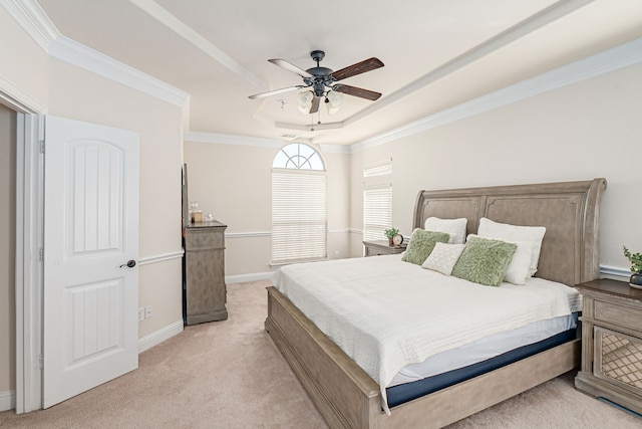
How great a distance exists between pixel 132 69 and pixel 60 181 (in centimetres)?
123

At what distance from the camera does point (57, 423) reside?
2.01 metres

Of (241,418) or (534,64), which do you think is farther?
(534,64)

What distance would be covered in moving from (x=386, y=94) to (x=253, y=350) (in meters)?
3.31

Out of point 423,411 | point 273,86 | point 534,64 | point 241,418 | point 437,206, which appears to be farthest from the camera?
point 437,206

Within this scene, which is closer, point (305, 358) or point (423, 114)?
point (305, 358)

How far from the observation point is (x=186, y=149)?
5145 mm

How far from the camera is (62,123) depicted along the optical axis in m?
2.24

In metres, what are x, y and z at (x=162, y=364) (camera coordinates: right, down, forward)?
(-1.44, 1.35, 2.77)

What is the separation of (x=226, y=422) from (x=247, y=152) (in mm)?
4440

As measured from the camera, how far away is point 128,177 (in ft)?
8.61

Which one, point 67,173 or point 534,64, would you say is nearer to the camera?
point 67,173

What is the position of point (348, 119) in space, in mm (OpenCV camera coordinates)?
(439, -1515, 4867)

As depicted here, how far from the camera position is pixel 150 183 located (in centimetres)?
310

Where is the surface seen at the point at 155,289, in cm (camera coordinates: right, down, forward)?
(-171, 78, 317)

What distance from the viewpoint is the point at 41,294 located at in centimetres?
217

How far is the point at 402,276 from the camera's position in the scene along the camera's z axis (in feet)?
9.30

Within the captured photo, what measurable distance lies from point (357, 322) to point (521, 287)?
1549 mm

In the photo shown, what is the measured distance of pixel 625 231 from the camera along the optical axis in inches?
99.0

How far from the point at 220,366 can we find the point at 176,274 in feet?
4.03

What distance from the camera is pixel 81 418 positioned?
2.06 meters

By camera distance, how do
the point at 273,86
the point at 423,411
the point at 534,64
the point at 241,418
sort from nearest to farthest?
the point at 423,411 < the point at 241,418 < the point at 534,64 < the point at 273,86

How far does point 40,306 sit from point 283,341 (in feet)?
6.13
